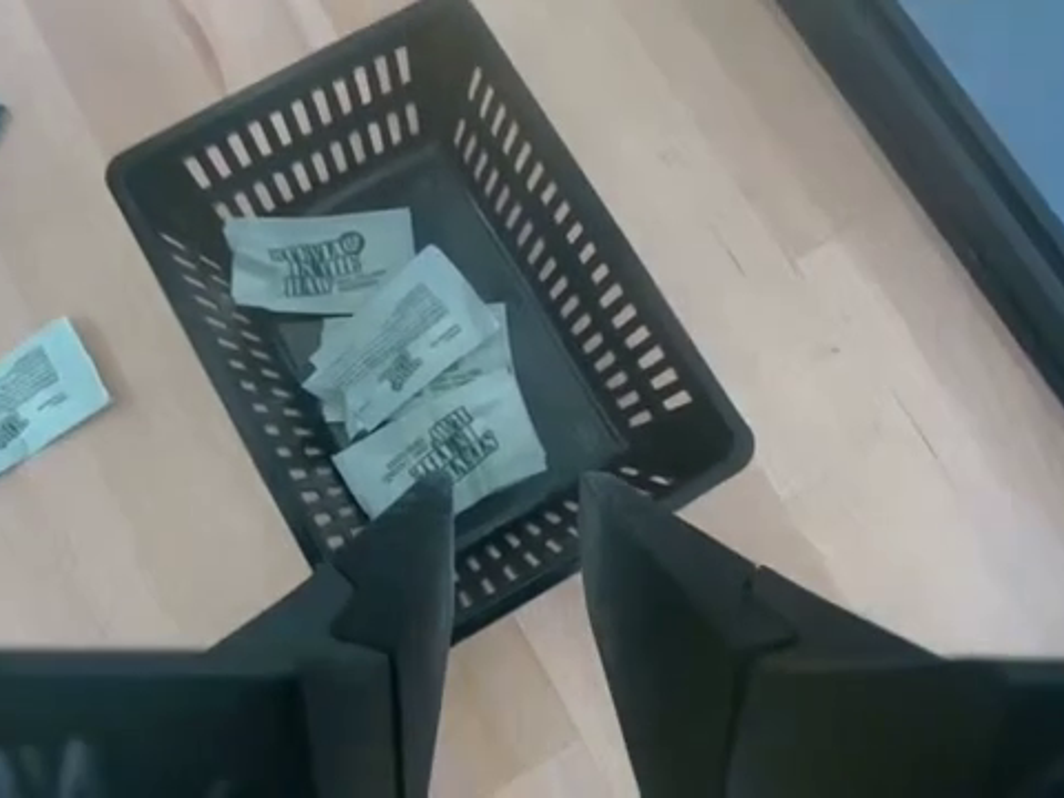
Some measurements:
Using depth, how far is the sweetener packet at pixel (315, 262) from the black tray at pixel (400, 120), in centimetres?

~5.4 centimetres

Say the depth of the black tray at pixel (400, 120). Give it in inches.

It's about 9.2 inches away.

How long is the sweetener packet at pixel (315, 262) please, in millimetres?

That's around 57 millimetres.

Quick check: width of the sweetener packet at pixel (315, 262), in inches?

About 1.3 inches, judging by the image.

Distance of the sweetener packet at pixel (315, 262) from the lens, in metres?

I'd say 0.238 metres.

